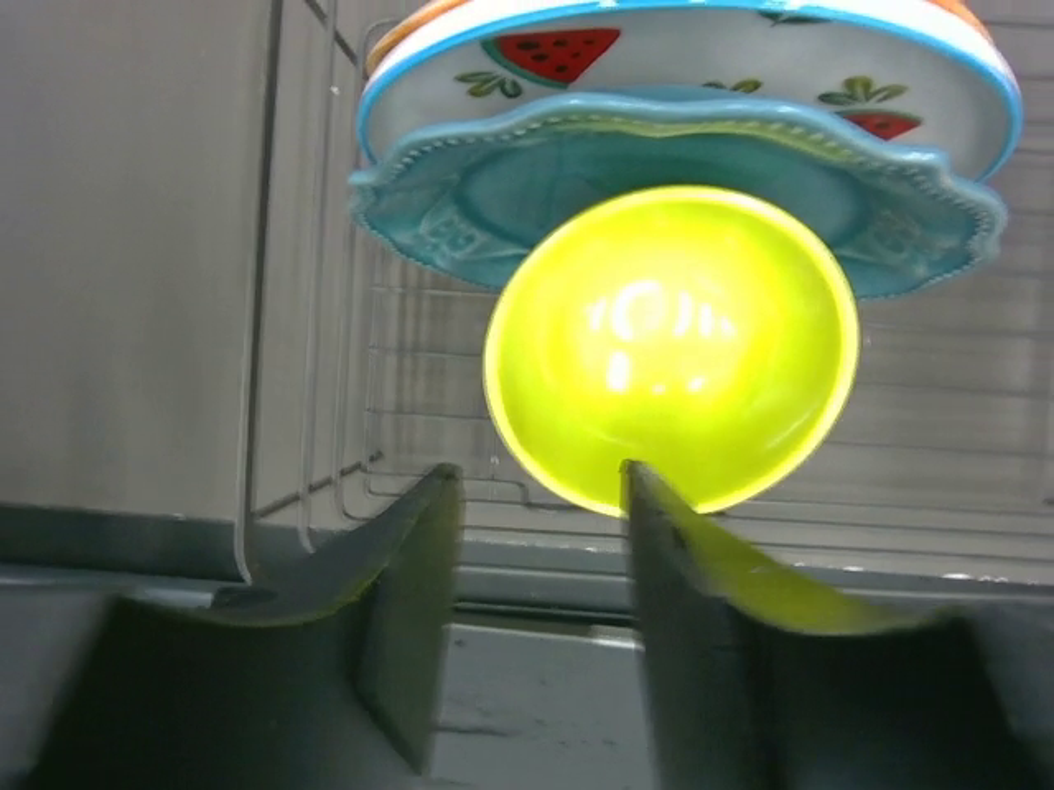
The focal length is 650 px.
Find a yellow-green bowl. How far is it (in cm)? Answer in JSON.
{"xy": [676, 333], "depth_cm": 20.8}
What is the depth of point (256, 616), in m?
0.06
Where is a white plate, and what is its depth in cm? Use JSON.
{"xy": [898, 66], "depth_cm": 15.0}
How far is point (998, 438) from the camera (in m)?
0.34
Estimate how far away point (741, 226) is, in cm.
17.8
